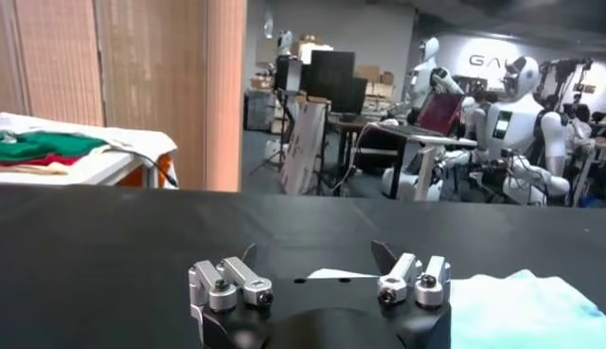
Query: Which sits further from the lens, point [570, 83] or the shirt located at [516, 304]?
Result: Point [570, 83]
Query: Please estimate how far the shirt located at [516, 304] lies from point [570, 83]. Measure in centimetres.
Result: 258.9 centimetres
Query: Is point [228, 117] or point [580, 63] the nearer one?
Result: Point [228, 117]
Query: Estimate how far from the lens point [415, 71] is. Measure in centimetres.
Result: 284.8 centimetres
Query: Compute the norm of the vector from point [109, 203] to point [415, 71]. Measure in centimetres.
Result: 289.3 centimetres
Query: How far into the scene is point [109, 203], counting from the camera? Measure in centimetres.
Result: 47.8 centimetres
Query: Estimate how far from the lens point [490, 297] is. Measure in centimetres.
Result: 27.5 centimetres
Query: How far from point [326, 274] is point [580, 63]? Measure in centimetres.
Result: 265.9 centimetres
